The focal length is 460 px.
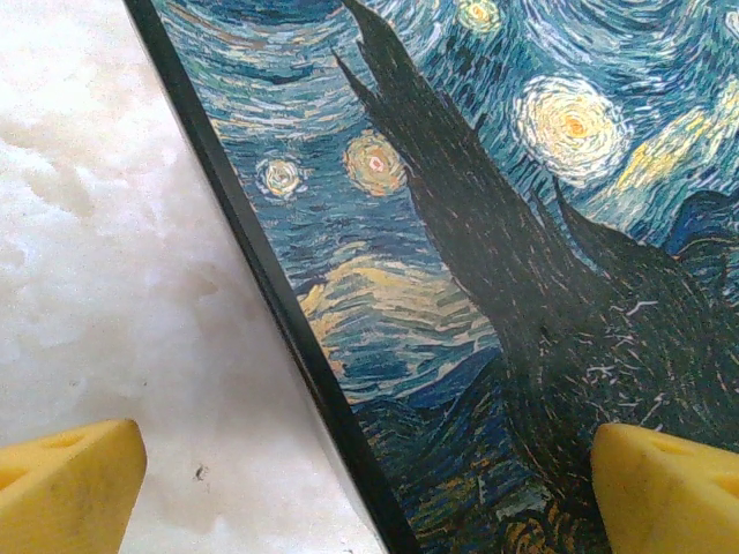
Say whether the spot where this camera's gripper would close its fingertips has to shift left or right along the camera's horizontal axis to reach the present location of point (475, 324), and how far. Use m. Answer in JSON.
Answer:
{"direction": "right", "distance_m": 0.024}

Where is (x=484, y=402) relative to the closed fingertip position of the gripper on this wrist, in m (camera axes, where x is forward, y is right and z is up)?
(0.001, 0.025, 0.009)

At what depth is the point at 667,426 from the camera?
10.1 centimetres

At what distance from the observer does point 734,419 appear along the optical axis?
0.105 metres

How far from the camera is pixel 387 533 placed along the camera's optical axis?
3.40 inches

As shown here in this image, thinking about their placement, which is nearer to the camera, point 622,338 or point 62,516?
point 62,516

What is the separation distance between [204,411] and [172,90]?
10.9 centimetres

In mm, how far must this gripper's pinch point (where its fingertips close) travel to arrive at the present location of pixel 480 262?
47

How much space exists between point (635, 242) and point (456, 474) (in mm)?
71

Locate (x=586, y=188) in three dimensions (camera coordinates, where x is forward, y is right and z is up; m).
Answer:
(0.112, 0.055, 0.023)

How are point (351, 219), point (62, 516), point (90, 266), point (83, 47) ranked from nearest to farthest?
point (62, 516)
point (351, 219)
point (90, 266)
point (83, 47)

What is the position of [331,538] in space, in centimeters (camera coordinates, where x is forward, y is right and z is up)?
(15.8, -1.0, -9.0)

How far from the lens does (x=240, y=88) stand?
3.96 inches

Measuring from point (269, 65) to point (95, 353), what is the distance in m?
0.119

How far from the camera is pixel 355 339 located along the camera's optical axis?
0.093 metres

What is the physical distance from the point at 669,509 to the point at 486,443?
32 millimetres

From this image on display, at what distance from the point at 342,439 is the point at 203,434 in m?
0.090

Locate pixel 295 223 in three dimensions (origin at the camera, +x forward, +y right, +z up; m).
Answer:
(0.096, -0.014, 0.012)

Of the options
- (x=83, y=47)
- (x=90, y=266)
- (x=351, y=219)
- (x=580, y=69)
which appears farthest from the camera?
(x=83, y=47)

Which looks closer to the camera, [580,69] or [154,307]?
[580,69]

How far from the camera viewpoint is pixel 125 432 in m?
0.089

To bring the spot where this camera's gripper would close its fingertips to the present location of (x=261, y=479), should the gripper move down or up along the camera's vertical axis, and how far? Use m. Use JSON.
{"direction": "down", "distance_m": 0.036}

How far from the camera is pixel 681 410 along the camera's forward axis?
0.338 ft

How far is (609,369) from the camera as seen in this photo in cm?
10.2

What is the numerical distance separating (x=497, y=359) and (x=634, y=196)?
0.189 feet

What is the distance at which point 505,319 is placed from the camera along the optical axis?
10.0cm
